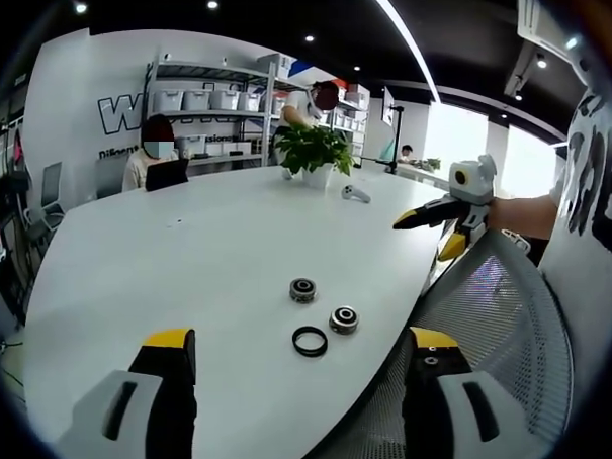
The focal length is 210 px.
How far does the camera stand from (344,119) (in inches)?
143.17

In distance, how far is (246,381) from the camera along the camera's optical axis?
7.50 inches

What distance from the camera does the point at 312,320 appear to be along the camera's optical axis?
0.948ft

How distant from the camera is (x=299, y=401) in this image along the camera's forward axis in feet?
0.576

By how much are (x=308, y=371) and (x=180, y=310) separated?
8.06 inches

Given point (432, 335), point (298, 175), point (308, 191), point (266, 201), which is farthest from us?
point (298, 175)

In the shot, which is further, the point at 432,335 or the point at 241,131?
the point at 241,131

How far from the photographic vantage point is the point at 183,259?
38.4cm

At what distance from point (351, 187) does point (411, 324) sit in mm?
658

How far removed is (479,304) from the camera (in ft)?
0.650

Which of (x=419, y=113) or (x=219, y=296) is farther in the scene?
(x=419, y=113)

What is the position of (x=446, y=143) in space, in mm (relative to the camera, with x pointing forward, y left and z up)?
(3965, -3298, 2067)

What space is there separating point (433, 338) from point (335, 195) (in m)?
0.846

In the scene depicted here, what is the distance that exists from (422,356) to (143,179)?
1386 millimetres

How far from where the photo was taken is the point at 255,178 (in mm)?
1081

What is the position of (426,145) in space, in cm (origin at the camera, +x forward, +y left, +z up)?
(430.3, -288.9, 206.0)

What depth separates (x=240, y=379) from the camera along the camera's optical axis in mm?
191

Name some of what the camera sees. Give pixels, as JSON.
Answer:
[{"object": "loose black rubber ring", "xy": [311, 341]}]
